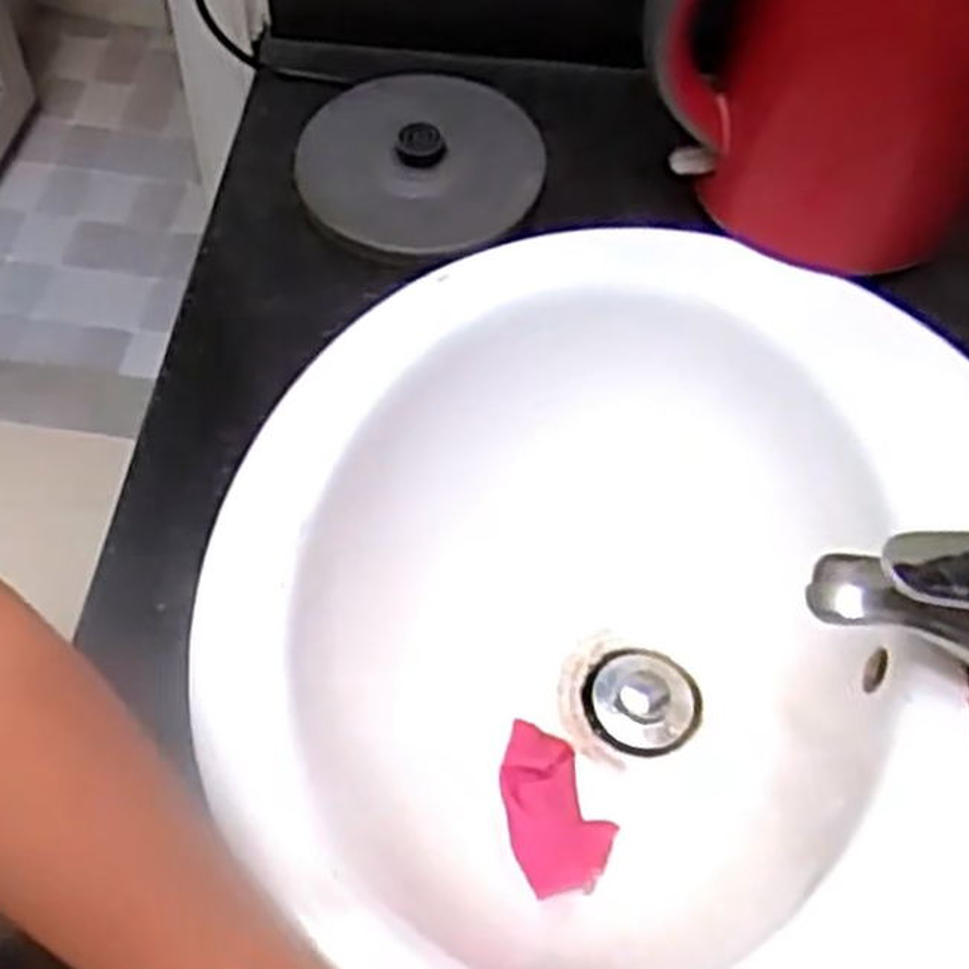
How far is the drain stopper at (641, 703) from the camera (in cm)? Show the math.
Opposite edges: (580, 702), (703, 702)
Real span ~ 7.3 cm
Span in pixels = 703 - 580 = 123 px
Focal length ~ 1160 px
Depth = focal length * real span / span in pixels = 1160 * 7.3 / 123 = 68.8 cm
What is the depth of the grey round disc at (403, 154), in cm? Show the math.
Opposite edges: (292, 165), (546, 165)
Real span ~ 16.2 cm
Span in pixels = 546 - 292 = 254 px
Depth = focal length * real span / span in pixels = 1160 * 16.2 / 254 = 74.0 cm
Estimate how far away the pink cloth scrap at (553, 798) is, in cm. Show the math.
Opposite edges: (512, 723), (593, 887)
Real span ~ 10.2 cm
Span in pixels = sqrt((593 - 512)**2 + (887 - 723)**2) = 183 px
Depth = focal length * real span / span in pixels = 1160 * 10.2 / 183 = 64.7 cm
